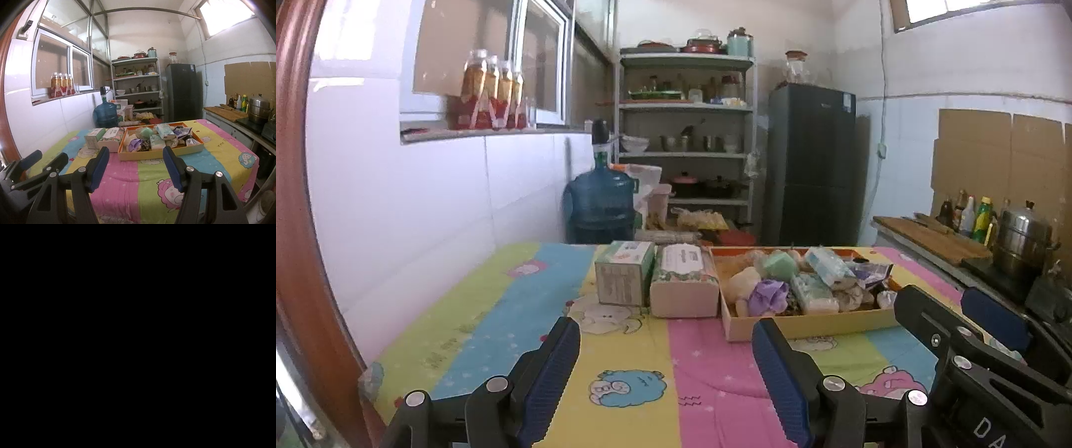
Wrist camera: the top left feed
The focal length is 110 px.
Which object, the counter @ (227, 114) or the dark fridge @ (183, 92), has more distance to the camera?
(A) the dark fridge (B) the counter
A
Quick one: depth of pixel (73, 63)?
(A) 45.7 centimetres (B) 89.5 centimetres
B
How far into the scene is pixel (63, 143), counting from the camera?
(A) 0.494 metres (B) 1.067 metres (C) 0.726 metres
A
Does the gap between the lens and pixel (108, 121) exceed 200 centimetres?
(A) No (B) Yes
A
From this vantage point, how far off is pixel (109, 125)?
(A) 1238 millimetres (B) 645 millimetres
A
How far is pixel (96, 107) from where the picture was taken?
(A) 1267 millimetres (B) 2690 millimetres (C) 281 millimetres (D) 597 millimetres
A
